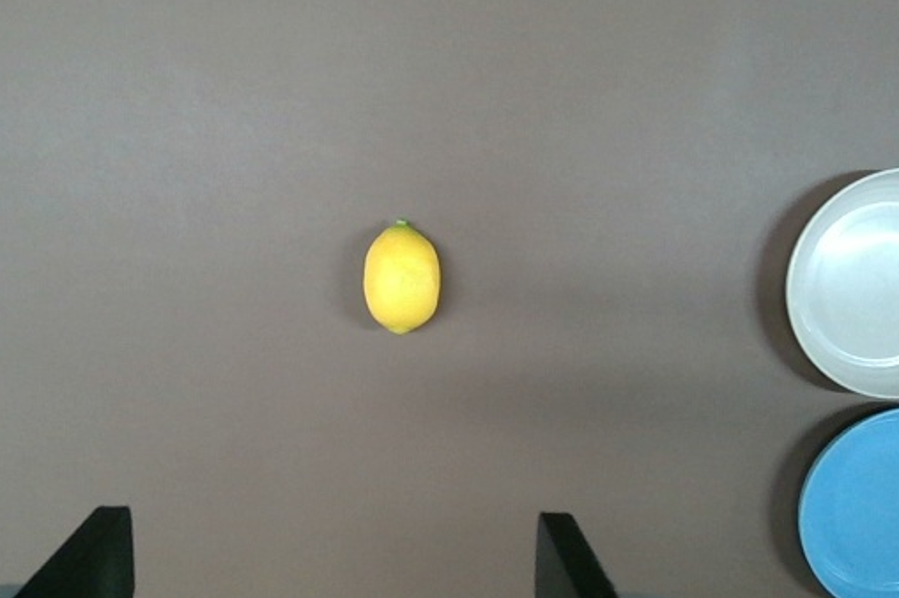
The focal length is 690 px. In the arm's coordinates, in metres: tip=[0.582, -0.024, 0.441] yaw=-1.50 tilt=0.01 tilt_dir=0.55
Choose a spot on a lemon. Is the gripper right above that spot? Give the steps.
Lemon: pixel (404, 278)
Where the gripper would land: (371, 319)
Gap right in the picture ~ 0.028 m
Gap up in the picture ~ 0.039 m
Picture right, in the arm's axes = (cos(yaw), sin(yaw)) = (cos(-1.50), sin(-1.50)) = (0.071, -0.997)
Picture up, in the arm's axes = (-sin(yaw), cos(yaw)) = (0.997, 0.071)
Move = gap right * picture right + gap up * picture up = 0.028 * (0.071, -0.997) + 0.039 * (0.997, 0.071) = (0.041, -0.025) m
Goal = tip + move = (0.582, -0.024) + (0.041, -0.025) = (0.623, -0.049) m
Length of the move = sqrt(0.041**2 + (-0.025)**2) = 0.048 m
Lined up (within 0.02 m)? 0.048 >= 0.02, so no
